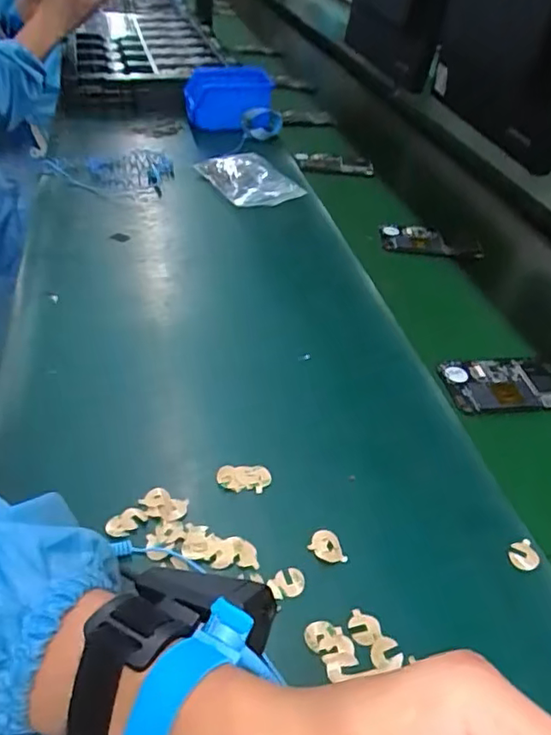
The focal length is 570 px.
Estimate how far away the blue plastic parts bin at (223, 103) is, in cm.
92.9
